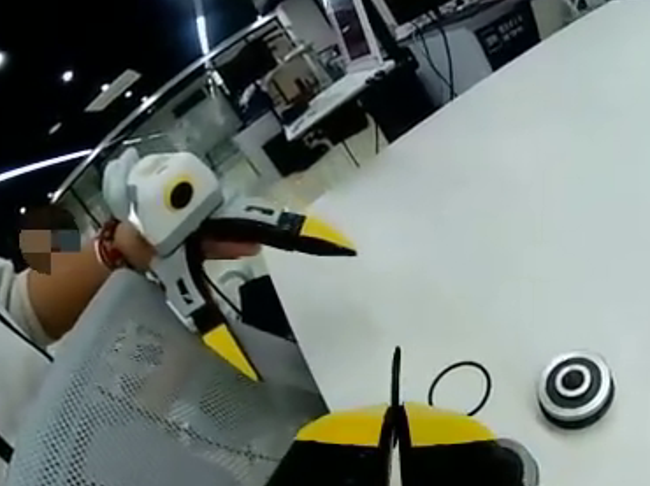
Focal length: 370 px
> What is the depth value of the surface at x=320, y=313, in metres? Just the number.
0.380
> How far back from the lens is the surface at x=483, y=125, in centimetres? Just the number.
48.9
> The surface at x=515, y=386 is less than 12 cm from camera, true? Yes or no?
no
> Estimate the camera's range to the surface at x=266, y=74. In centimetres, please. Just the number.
368.1
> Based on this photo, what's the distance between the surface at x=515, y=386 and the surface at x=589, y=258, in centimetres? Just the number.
11.2
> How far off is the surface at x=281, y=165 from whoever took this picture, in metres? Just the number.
3.948
